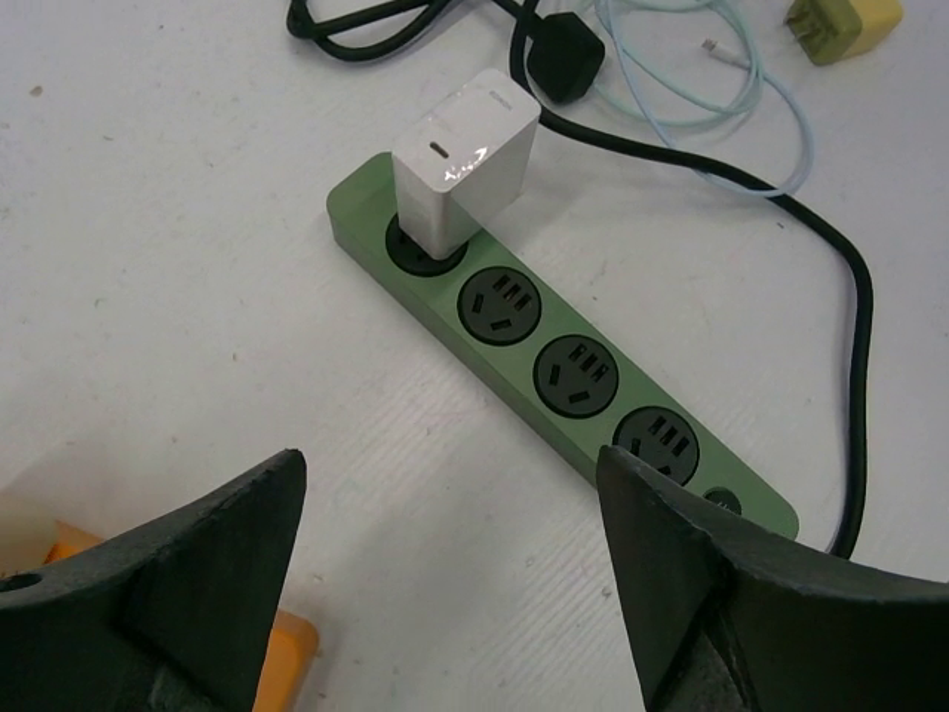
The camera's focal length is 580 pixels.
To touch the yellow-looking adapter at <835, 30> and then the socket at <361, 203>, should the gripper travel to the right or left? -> Left.
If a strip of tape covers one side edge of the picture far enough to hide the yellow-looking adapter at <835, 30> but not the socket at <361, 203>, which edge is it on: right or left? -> Right.
